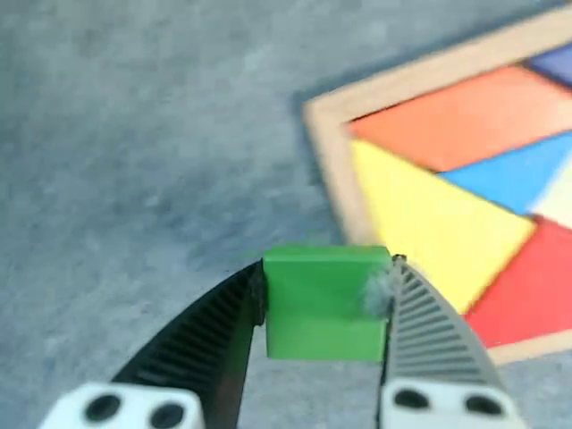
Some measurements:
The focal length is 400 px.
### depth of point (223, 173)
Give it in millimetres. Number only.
146

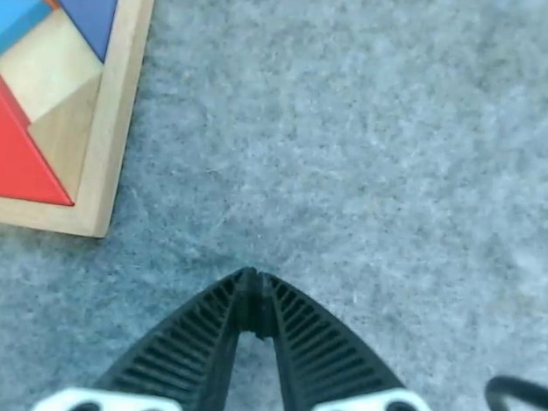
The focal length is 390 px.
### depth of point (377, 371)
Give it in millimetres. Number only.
84

